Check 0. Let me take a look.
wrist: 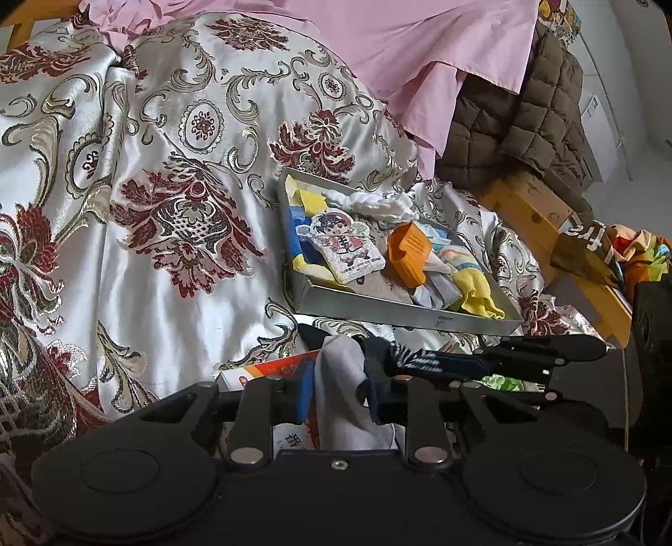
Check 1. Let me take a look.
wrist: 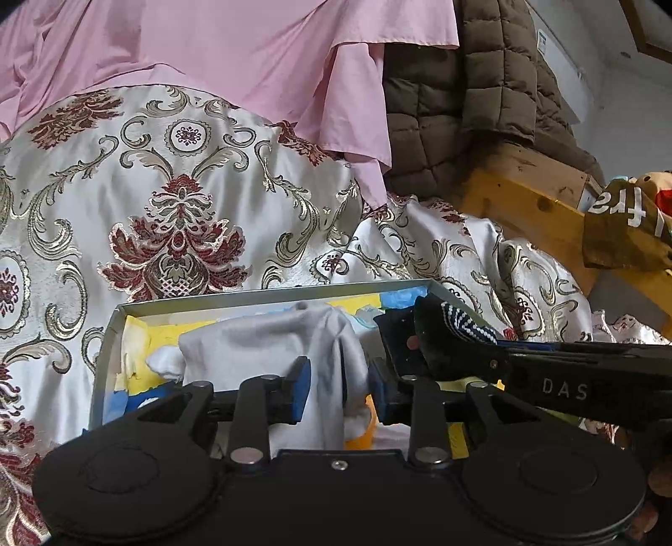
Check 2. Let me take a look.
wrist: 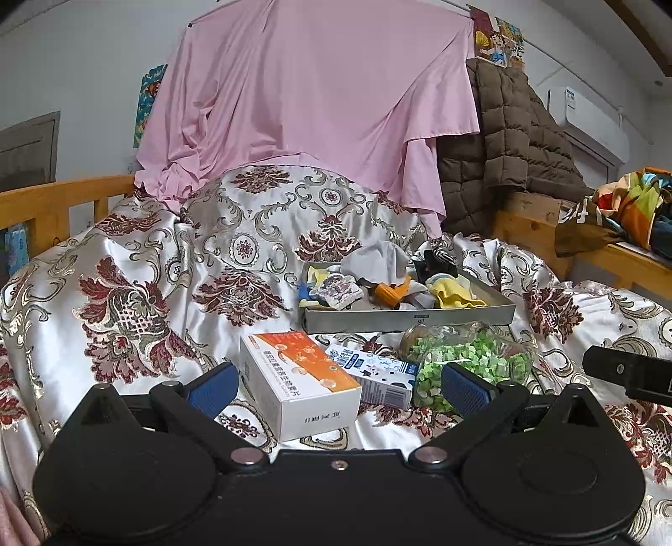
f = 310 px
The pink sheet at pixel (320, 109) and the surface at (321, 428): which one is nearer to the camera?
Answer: surface at (321, 428)
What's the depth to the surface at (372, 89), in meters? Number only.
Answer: 1.084
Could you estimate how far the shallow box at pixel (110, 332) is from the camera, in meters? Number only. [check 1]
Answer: 0.207
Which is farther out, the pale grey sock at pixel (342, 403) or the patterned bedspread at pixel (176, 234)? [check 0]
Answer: patterned bedspread
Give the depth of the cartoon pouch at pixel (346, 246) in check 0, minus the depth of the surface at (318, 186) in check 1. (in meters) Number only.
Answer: -0.097
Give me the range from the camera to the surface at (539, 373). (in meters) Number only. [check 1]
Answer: 0.129
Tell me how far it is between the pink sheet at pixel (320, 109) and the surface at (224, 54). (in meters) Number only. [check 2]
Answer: 0.476
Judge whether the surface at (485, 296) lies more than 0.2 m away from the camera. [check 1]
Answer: yes
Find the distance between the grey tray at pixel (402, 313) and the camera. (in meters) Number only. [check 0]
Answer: 0.314
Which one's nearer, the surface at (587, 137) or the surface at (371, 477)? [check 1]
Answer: surface at (371, 477)
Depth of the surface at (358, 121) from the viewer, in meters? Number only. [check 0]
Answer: 0.528
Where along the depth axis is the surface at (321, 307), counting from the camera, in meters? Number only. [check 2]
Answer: 0.457
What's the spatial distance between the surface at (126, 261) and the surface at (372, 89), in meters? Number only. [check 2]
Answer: 1.146
